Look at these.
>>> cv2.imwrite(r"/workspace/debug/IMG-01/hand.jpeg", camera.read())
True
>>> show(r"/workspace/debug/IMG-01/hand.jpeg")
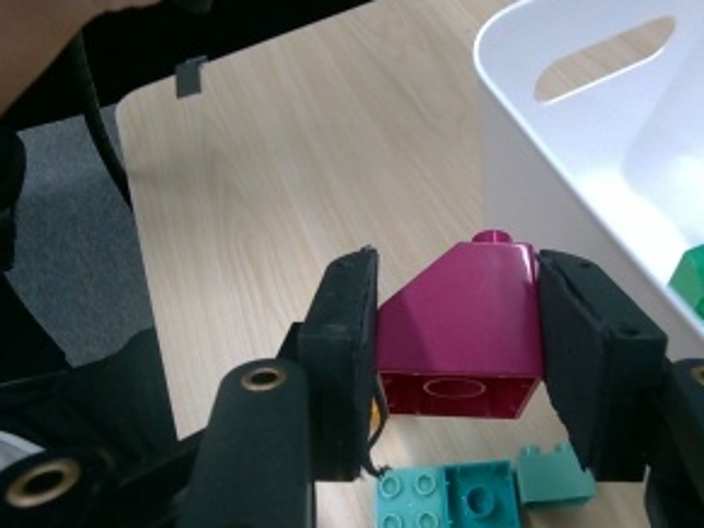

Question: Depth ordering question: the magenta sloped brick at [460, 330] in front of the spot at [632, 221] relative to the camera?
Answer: Yes.

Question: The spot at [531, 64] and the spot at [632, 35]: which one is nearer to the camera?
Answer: The spot at [531, 64].

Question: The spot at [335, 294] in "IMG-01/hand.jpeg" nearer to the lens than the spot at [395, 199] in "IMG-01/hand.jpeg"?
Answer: Yes.

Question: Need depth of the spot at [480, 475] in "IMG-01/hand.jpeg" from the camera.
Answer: About 0.240 m.

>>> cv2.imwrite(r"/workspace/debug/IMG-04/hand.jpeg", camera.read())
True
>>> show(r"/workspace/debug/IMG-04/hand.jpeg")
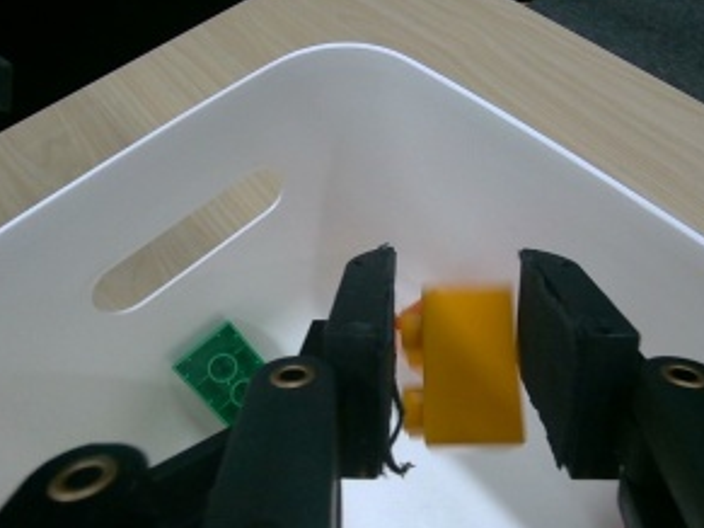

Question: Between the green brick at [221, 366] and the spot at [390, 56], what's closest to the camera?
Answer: The spot at [390, 56].

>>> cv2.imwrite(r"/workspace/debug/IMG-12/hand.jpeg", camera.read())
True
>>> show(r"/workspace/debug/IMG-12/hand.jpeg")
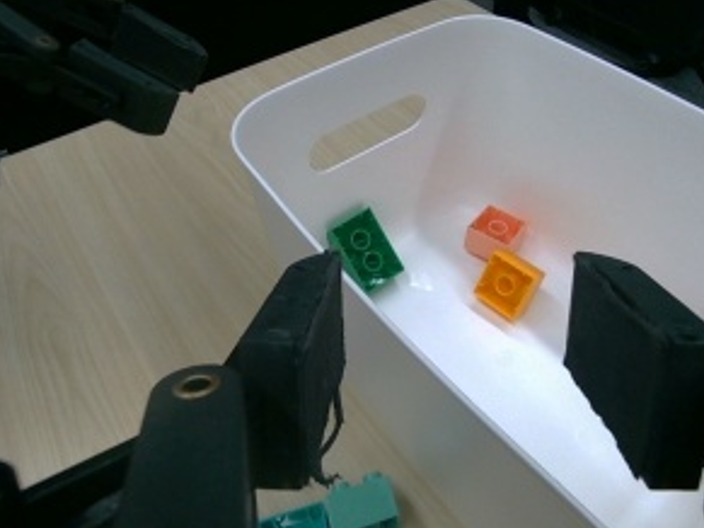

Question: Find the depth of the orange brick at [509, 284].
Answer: About 0.321 m.

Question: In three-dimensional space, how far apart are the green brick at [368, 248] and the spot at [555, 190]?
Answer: About 0.124 m.

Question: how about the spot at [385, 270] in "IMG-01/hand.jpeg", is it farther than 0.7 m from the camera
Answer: No.

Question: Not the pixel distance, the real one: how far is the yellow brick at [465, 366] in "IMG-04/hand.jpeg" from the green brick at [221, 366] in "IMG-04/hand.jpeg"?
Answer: About 0.179 m.

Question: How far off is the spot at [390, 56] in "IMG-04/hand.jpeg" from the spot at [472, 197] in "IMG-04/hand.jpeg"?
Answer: About 0.060 m.

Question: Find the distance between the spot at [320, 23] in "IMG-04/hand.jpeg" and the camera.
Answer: About 0.434 m.

